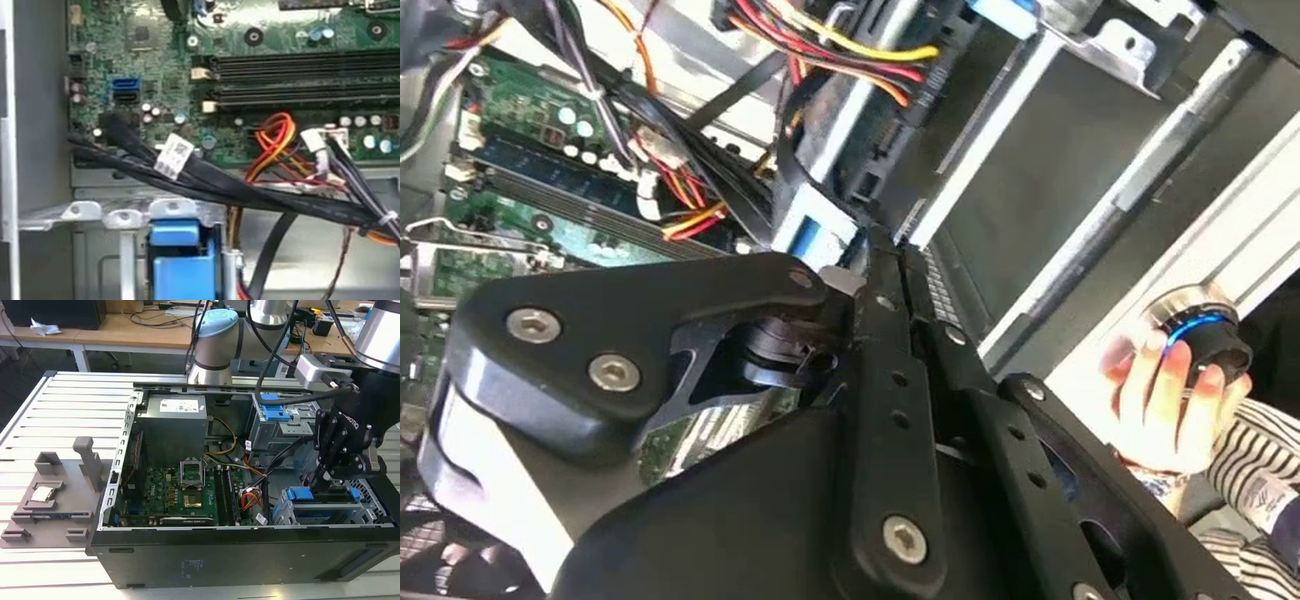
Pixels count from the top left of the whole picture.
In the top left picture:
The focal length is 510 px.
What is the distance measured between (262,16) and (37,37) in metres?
0.142

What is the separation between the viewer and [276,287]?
33.9cm

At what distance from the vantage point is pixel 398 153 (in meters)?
0.323

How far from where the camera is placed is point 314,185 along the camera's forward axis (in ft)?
0.879

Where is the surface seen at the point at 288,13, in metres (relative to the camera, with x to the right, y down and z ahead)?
(0.055, -0.086, 0.326)

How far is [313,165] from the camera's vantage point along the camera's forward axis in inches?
10.67

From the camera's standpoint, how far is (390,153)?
0.322 metres

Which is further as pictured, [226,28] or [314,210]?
[226,28]

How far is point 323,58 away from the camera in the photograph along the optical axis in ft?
1.043

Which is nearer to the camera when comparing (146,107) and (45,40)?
(45,40)

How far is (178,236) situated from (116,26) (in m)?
0.190

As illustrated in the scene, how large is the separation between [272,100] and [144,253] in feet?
0.492

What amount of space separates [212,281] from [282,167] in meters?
0.108

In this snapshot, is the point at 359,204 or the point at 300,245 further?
the point at 300,245

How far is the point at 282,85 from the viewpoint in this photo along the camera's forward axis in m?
0.320

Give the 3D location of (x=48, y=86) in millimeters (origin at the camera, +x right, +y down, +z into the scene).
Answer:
(-85, -36, 279)

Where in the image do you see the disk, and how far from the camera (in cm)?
(178, 268), 18.5 cm

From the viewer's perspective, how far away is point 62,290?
30.7 cm
